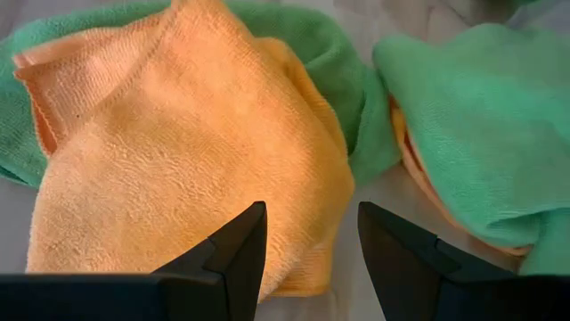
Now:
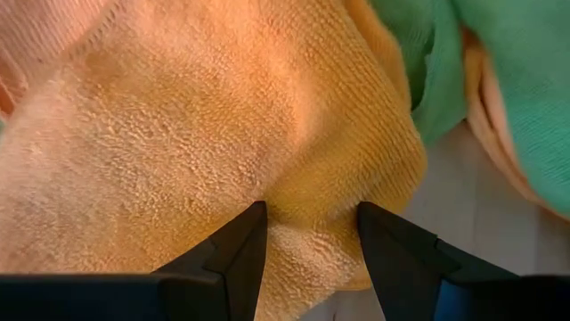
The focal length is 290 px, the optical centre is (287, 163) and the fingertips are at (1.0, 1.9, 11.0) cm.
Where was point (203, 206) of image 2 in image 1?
[184, 214]
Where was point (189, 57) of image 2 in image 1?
[180, 107]
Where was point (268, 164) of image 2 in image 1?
[234, 179]
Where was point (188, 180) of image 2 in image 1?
[176, 193]
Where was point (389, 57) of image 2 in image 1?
[326, 116]
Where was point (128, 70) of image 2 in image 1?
[139, 116]
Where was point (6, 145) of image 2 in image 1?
[53, 168]
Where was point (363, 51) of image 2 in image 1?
[305, 108]
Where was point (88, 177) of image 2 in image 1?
[107, 190]
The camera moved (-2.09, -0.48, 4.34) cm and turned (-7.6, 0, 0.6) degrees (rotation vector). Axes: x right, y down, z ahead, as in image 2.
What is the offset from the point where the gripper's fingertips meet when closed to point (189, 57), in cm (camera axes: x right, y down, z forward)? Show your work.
Same point in image 1: (180, 107)
Lens distortion: small
With the camera's turn undone = (180, 107) rotated by (7.6, 0, -0.6) degrees = (175, 67)
Parallax in x = 175 - 189 = -14 px
Pixels from centre = 175 - 287 = -112 px
Depth = (focal length × move right - pixels from centre × move ahead) / parallax = (290 × (-2.09) - (-112) × 4.34) / (-14) = (-606.1 - (-486.08)) / (-14) = -120.02 / (-14) = 8.6 cm
Right of the camera = (x - centre x) × depth / focal length = (189 - 287) × 8.6 / 290 = -2.9 cm
Down from the camera = (y - centre y) × depth / focal length = (57 - 163) × 8.6 / 290 = -3.1 cm
Offset = (right, down, depth) - fingertips = (-2.9, -3.1, 8.6) - (1.0, 1.9, 11.0) = (-3.9, -5.0, -2.4) cm
Would the fingertips close on that exact spot? no
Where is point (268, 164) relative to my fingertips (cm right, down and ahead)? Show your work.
Same point in image 1: (234, 179)
Lens distortion: small
With the camera's turn undone = (234, 179) rotated by (7.6, 0, -0.6) degrees = (234, 141)
Parallax in x = 234 - 268 = -34 px
Pixels from centre = 234 - 287 = -53 px
Depth = (focal length × move right - pixels from centre × move ahead) / parallax = (290 × (-2.09) - (-53) × 4.34) / (-34) = (-606.1 - (-230.02)) / (-34) = -376.08 / (-34) = 11.1 cm
Right of the camera = (x - centre x) × depth / focal length = (268 - 287) × 11.1 / 290 = -0.7 cm
Down from the camera = (y - centre y) × depth / focal length = (164 - 163) × 11.1 / 290 = 0.0 cm
Offset = (right, down, depth) - fingertips = (-0.7, 0.0, 11.1) - (1.0, 1.9, 11.0) = (-1.7, -1.9, 0.1) cm
Would the fingertips close on that exact spot? maybe
